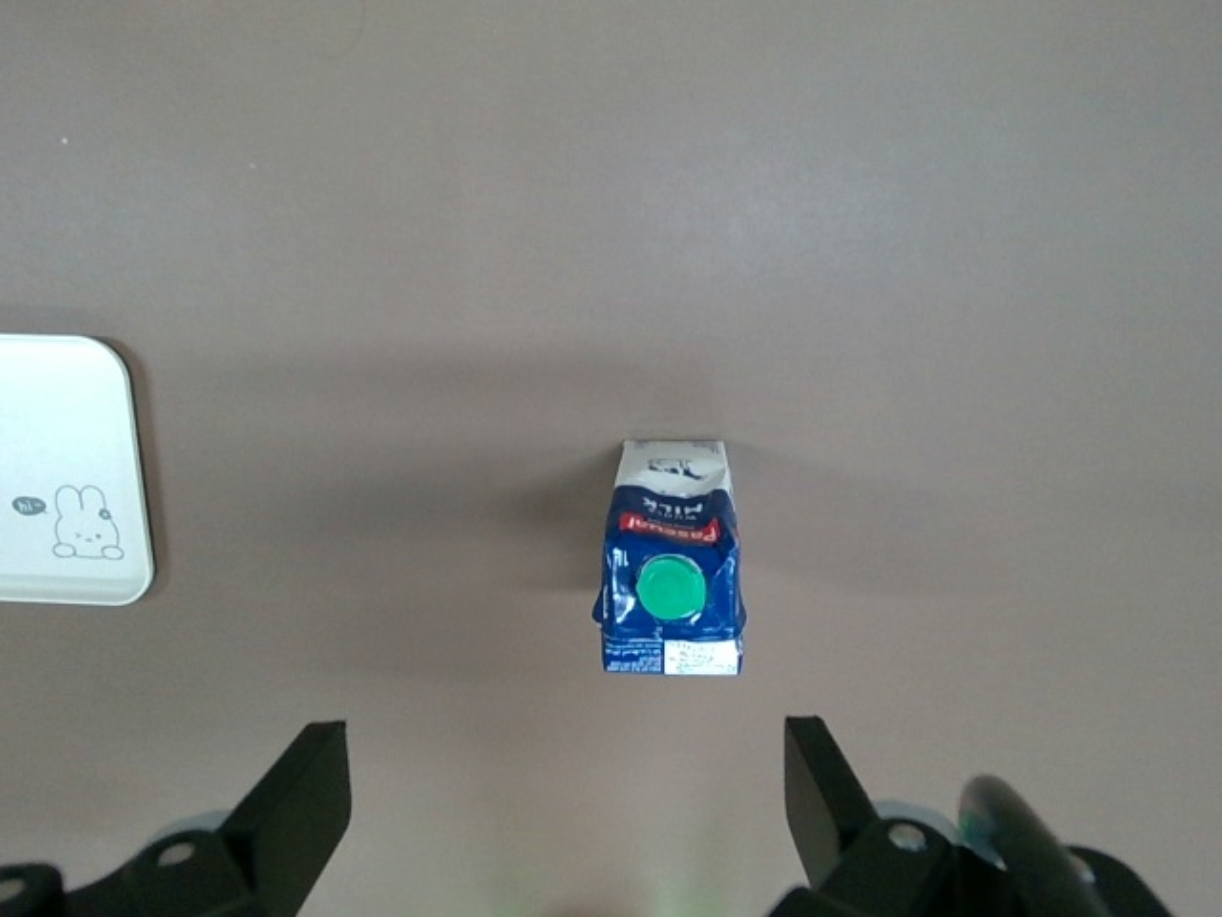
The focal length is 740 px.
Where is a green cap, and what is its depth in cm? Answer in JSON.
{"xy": [673, 591], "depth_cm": 36.2}
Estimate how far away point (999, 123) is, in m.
0.488
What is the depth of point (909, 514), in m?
0.557
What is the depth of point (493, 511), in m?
0.577
